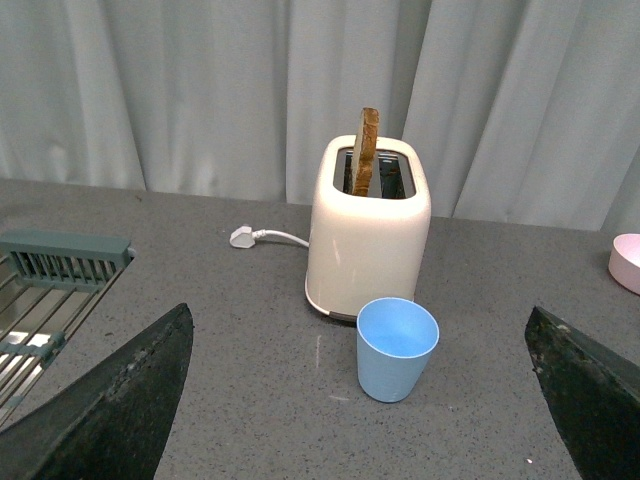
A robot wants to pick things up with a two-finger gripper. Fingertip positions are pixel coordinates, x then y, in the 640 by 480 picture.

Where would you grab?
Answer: [[349, 332], [439, 356]]

